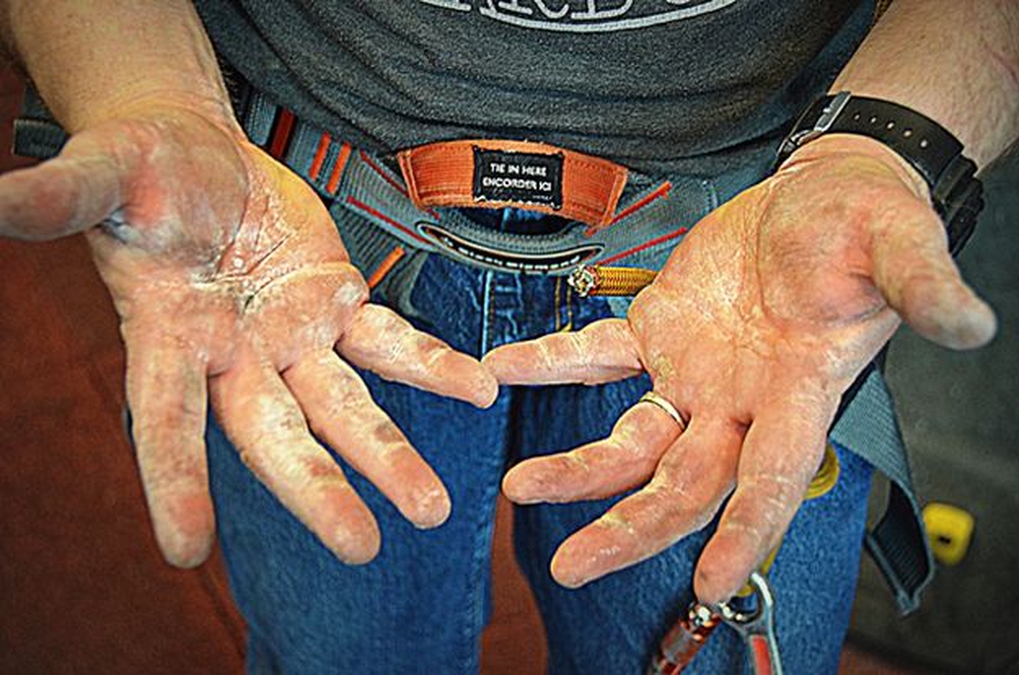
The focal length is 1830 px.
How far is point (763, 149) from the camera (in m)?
0.811
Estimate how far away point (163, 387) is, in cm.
68.0
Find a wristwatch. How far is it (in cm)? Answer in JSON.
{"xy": [907, 145], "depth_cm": 70.5}
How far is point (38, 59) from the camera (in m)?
0.778
